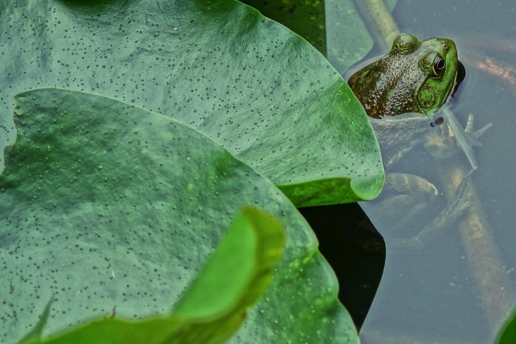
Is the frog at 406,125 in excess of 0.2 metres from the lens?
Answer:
Yep.
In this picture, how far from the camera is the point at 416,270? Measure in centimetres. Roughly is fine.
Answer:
~41 centimetres.
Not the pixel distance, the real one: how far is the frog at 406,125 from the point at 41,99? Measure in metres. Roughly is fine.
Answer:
~0.23 metres.
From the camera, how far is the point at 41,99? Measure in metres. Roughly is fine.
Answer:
~0.34 metres.
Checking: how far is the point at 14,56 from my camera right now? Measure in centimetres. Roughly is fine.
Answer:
~38 centimetres.
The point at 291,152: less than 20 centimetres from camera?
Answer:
Nope.
